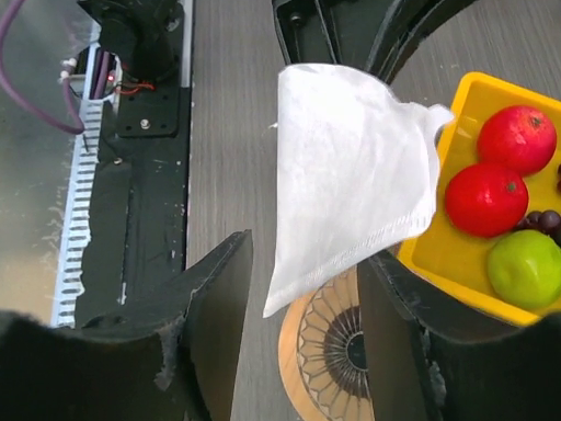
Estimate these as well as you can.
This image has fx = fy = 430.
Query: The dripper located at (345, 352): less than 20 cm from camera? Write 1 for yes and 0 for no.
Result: 0
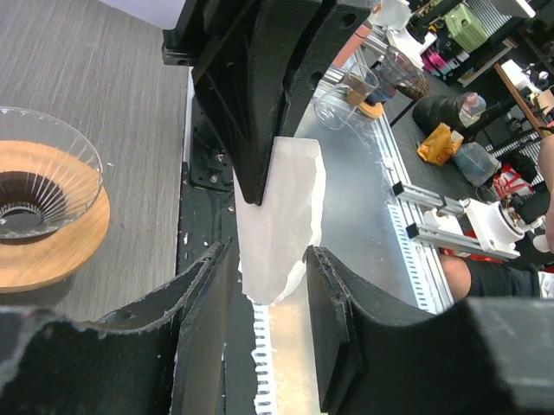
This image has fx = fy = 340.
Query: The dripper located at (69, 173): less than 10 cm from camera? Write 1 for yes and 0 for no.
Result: 0
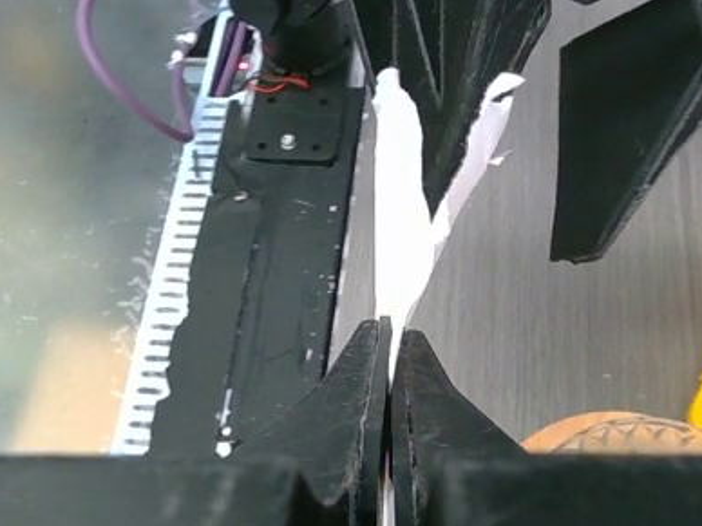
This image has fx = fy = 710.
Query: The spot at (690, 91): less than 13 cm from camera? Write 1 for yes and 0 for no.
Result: 0
